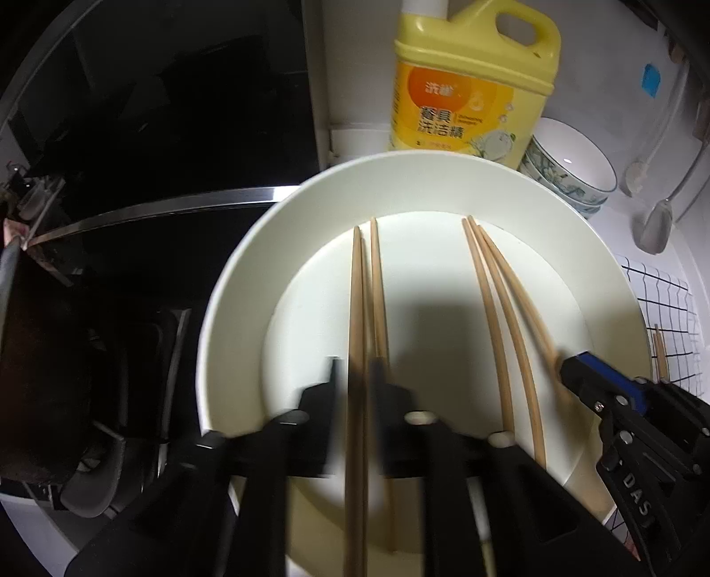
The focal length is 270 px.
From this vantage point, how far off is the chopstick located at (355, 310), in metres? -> 0.179
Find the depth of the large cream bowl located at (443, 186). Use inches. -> 7.9
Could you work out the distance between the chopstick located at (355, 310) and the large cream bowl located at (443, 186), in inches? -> 4.9
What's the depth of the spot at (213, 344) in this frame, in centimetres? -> 11.8
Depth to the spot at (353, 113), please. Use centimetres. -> 26.2
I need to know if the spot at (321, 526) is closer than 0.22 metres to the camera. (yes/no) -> yes
